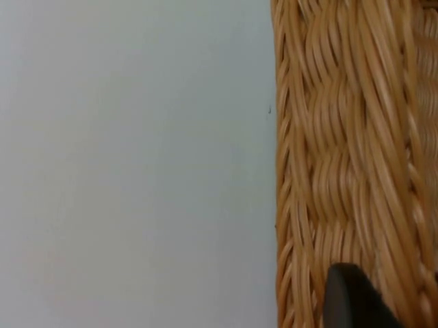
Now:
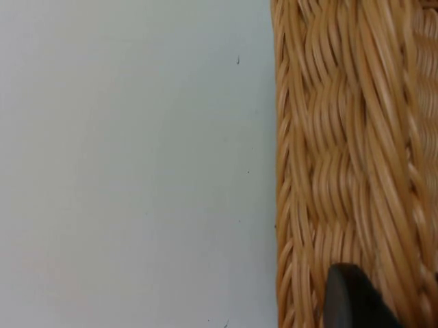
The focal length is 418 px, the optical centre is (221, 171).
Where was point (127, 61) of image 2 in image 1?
[169, 112]
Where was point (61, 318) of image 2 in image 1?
out of view
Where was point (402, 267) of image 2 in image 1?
on the gripper
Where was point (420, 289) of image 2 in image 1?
on the gripper
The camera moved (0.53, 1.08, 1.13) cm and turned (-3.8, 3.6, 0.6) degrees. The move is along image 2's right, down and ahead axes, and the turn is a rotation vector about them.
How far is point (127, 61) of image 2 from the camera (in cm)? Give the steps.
In image 1: (169, 112)
Lens distortion: small
Without the rotation = (169, 112) rotated by (3.8, -3.6, -0.6) degrees = (141, 83)
Parallax in y = 83 - 61 = 22 px
Pixels from centre = 83 - 171 = -88 px
Depth = (focal length * move down - pixels from centre * move ahead) / parallax = (418 * 1.08 - (-88) * 1.13) / 22 = (451.44 - (-99.44)) / 22 = 550.88 / 22 = 25.0 cm
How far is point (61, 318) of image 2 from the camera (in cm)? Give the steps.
In image 1: out of view, so can't triangulate
Depth ~ 21.7 cm
